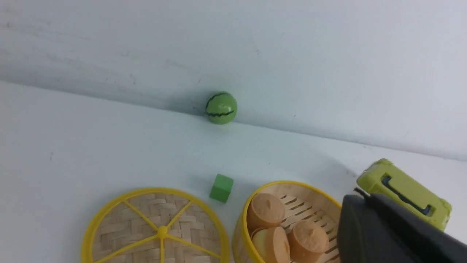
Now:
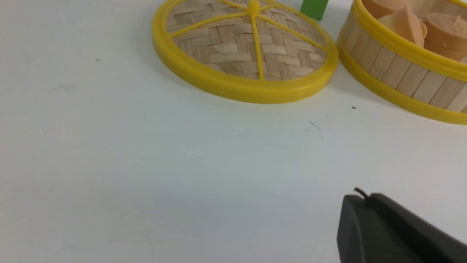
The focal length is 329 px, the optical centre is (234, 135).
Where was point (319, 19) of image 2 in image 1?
[224, 201]
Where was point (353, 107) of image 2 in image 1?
out of view
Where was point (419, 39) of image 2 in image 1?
[284, 257]
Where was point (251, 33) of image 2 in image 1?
[159, 258]
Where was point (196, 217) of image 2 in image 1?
out of view
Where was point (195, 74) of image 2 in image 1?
out of view
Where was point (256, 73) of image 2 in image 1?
out of view
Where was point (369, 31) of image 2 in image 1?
[247, 250]
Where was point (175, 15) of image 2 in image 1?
[101, 236]
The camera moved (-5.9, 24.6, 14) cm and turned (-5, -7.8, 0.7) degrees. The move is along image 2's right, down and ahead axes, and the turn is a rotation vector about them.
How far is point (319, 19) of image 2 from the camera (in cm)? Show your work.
Same point in image 1: (224, 201)
Lens distortion: small
With the camera's turn undone = (224, 201) rotated by (5, 7.8, -0.7) degrees = (269, 172)
Disparity in y = 172 - 19 = 153 px
Pixels from centre = 172 - 135 = 37 px
Depth = (focal length × move down - pixels from centre × move ahead) / disparity = (329 × 24.6 - 37 × 14) / 153 = (8093.4 - 518) / 153 = 7575.4 / 153 = 49.5 cm
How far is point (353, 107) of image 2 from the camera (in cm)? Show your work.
Same point in image 1: out of view, so can't triangulate
Estimated depth ≈ 35.5 cm
